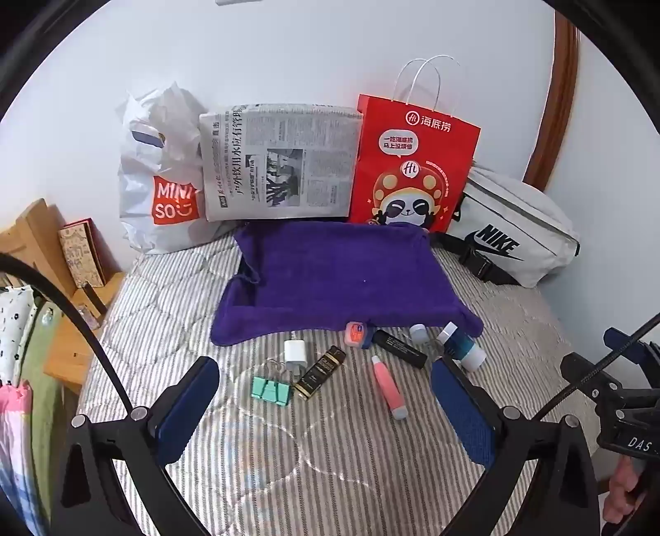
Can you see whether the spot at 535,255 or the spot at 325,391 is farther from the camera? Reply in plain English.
The spot at 535,255 is more distant.
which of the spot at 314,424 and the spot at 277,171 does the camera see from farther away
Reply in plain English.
The spot at 277,171 is further away.
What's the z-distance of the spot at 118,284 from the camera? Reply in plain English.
It's 56.8 cm away.
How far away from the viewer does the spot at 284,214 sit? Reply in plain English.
About 43.1 cm.
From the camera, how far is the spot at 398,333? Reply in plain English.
Approximately 34.7 cm.
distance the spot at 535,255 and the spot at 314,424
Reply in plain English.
Just about 52.1 cm.
